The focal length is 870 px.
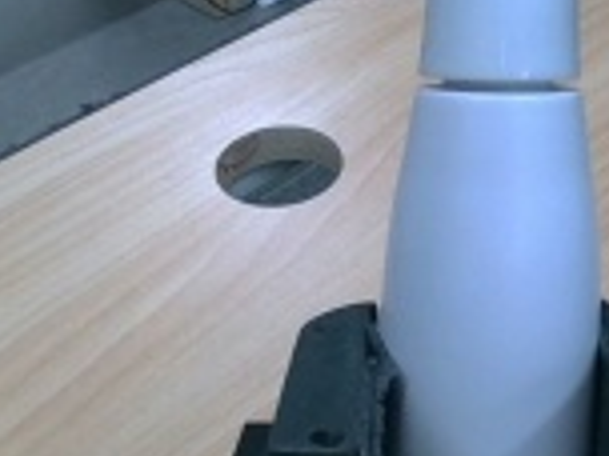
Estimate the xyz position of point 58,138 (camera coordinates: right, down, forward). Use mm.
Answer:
(-99, -36, 374)

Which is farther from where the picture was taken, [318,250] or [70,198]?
[70,198]

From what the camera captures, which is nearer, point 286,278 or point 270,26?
point 286,278

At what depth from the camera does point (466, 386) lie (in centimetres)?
8.9

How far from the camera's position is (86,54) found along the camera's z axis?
161.1 centimetres

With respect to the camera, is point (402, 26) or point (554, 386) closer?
point (554, 386)

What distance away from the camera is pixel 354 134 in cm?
35.8

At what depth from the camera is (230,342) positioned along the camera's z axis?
282 mm

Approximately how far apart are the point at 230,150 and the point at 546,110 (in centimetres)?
27.8

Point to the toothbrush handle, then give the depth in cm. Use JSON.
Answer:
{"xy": [486, 426], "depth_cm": 8.8}

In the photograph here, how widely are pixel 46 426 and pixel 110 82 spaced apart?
1335 mm

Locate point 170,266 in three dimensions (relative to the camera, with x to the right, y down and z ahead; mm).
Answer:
(-46, 14, 311)

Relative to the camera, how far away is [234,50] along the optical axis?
412mm

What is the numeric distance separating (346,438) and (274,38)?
1.177 feet

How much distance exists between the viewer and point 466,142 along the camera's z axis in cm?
8.9

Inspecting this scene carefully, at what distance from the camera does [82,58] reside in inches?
63.16

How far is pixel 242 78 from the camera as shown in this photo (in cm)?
39.5
